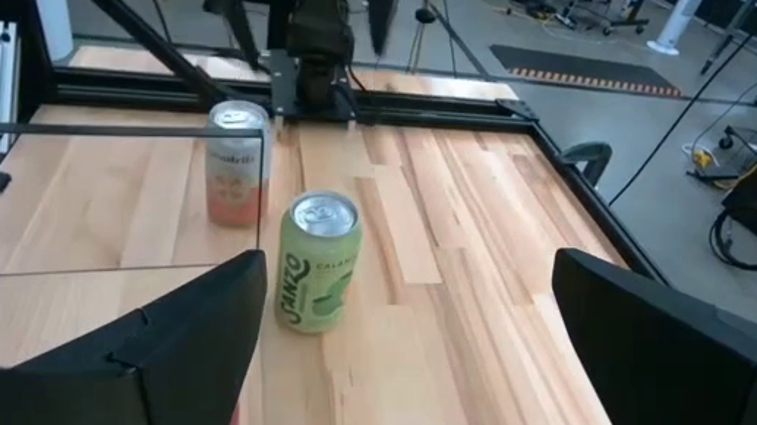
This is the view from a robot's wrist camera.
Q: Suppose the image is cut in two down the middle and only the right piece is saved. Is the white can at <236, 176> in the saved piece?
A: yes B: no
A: B: no
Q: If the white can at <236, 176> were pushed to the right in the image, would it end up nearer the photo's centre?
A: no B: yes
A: B: yes
